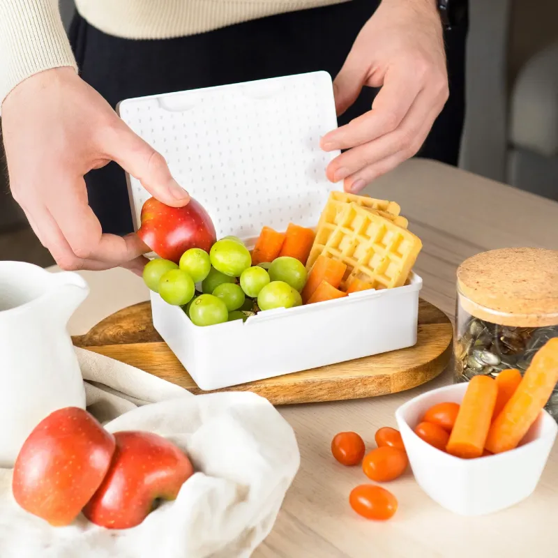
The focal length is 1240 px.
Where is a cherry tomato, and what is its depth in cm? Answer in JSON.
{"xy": [373, 502], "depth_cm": 72.2}
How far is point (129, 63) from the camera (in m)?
1.149
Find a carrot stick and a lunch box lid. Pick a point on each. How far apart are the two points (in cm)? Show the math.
Carrot stick: at (473, 418), depth ≈ 72.0 cm
Lunch box lid: at (243, 149), depth ≈ 96.5 cm
Offset across the image ≈ 23.0 cm
Depth offset = 96.5 - 72.0 = 24.5 cm
Total distance = sqrt(offset across the image^2 + depth offset^2) = sqrt(23.0^2 + 24.5^2) = 33.6 cm
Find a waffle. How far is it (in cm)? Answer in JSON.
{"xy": [371, 248], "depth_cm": 88.1}
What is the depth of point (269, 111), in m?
0.968
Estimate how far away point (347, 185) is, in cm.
99.5
